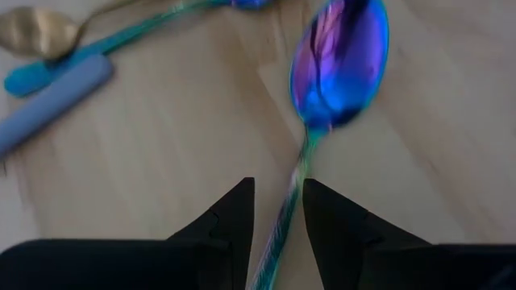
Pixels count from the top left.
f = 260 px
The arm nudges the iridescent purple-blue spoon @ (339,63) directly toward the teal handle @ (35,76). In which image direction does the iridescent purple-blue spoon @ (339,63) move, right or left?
left

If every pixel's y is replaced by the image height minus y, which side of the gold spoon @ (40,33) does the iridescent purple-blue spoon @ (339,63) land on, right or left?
right

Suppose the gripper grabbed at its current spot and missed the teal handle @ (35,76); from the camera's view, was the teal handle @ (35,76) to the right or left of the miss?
left

